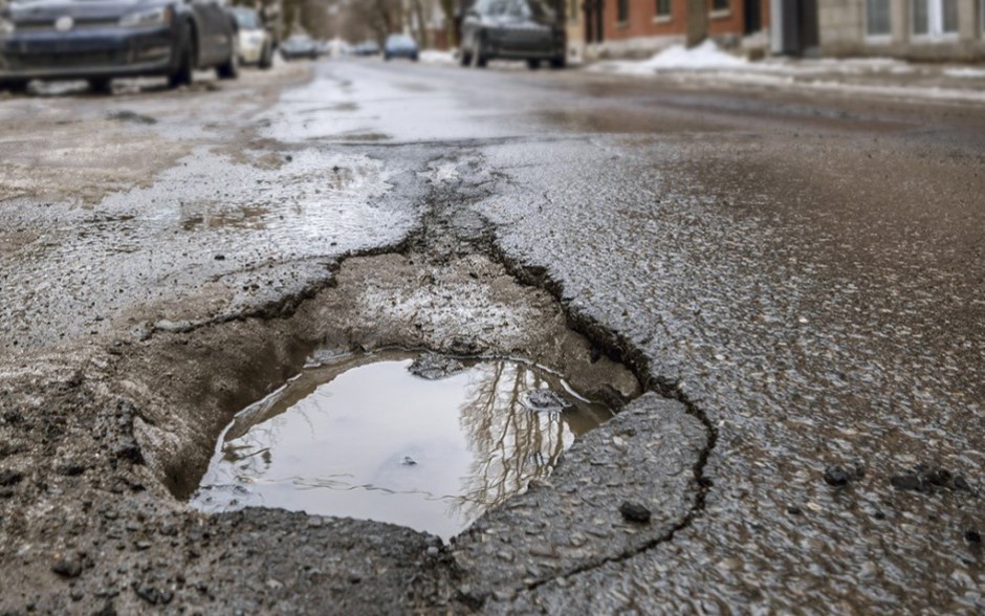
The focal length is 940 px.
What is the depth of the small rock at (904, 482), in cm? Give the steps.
Edges: (890, 480), (922, 482)
Real span ≈ 6.4 cm
Span in the image = √((922 − 890)² + (482 − 480)²) = 32 px
Depth = focal length × real span ÷ span in the image = 940 × 6.4 ÷ 32 = 188.0 cm
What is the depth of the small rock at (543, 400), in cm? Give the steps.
Edges: (521, 400), (567, 401)
Real span ≈ 12.5 cm
Span in the image = √((567 − 521)² + (401 − 400)²) = 46 px
Depth = focal length × real span ÷ span in the image = 940 × 12.5 ÷ 46 = 255.4 cm
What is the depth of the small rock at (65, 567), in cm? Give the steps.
Edges: (51, 566), (82, 566)
Real span ≈ 5.4 cm
Span in the image = 82 − 51 = 31 px
Depth = focal length × real span ÷ span in the image = 940 × 5.4 ÷ 31 = 163.7 cm
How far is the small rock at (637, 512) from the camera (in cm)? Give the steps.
Edges: (618, 508), (651, 515)
Real span ≈ 6.1 cm
Span in the image = √((651 − 618)² + (515 − 508)²) = 34 px
Depth = focal length × real span ÷ span in the image = 940 × 6.1 ÷ 34 = 168.6 cm
